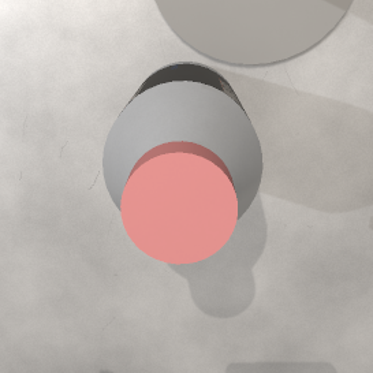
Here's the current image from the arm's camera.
farther item, point (90, 312) vs point (220, 14) = point (90, 312)
closer: point (51, 261) or the bottle at pixel (181, 175) = bottle at pixel (181, 175)
depth to point (272, 84) (meters) = 0.273
estimated depth of point (231, 81) (meters) = 0.273
point (149, 158) vs point (99, 242) nearer camera = point (149, 158)
real distance point (149, 158) to the bottle at pixel (181, 175) (meters) = 0.009
direct distance point (99, 242)–point (220, 14) (meters) = 0.133
